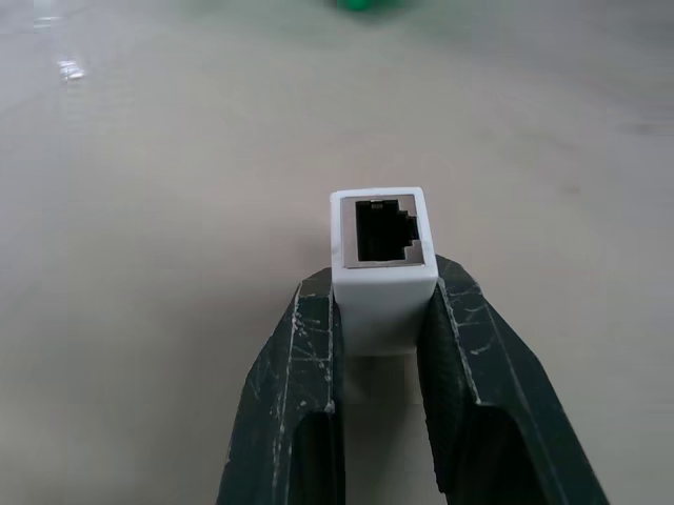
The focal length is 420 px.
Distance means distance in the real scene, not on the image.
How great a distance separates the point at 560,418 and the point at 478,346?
0.014 metres

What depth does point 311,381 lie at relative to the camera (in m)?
0.060

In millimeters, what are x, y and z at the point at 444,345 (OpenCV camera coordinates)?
(17, 15, 66)

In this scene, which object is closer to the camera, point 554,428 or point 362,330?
point 554,428

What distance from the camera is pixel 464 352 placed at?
6.3 cm

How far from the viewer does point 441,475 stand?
6.9 centimetres

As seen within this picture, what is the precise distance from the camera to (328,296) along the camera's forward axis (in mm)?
75

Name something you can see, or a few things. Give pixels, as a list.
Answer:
- bin (357, 5)

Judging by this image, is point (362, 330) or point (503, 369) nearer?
point (503, 369)

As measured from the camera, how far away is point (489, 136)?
142 millimetres

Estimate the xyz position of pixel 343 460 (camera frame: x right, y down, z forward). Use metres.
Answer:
(0.001, 0.034, 0.068)

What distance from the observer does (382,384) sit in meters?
0.090

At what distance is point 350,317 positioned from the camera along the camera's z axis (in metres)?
0.080

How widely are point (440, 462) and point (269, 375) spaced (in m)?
0.033

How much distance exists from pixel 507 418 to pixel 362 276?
31mm

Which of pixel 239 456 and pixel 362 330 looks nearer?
pixel 239 456

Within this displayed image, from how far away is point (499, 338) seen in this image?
0.213 ft

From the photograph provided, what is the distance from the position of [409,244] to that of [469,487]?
0.043m
